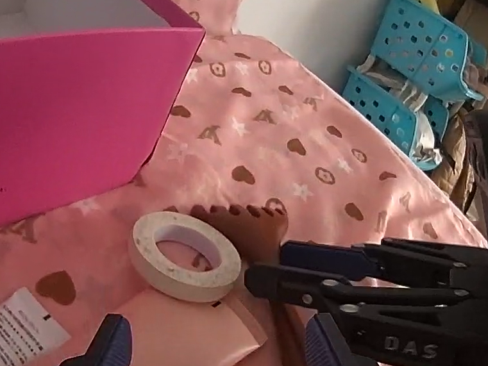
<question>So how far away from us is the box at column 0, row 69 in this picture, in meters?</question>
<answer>approx. 0.11 m</answer>
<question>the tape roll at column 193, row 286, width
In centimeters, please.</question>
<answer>approx. 6 cm</answer>
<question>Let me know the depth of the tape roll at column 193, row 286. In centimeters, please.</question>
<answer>approx. 18 cm</answer>
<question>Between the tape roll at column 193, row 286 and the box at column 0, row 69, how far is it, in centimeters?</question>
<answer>approx. 12 cm</answer>
